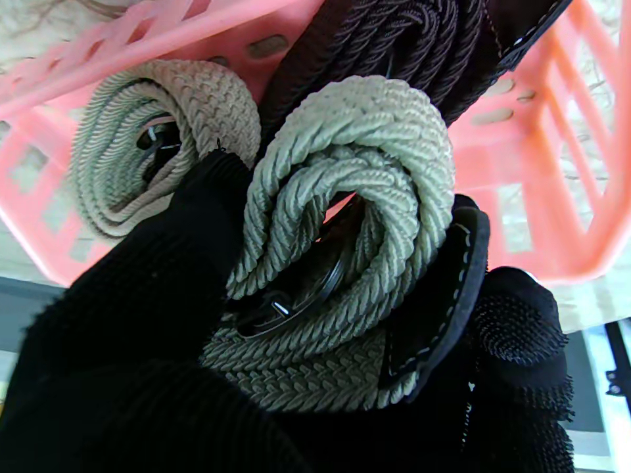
From the lens, pixel 239,318 is about 4 inches away.
Pixel 265,226 lies at roughly 4 inches from the camera.
Ranking pixel 160,253 and pixel 250,258 by depth, the farther comes out as pixel 250,258.
distance from pixel 95,66 to pixel 239,318 is roughly 4 inches
Pixel 434,348 lies at roughly 3 inches from the camera.
In the real scene, pixel 265,226 and pixel 290,297 are separated by 1 inch, point to point.
The scene depth at pixel 95,66 is 4 inches.
The scene depth at pixel 290,297 is 4 inches.
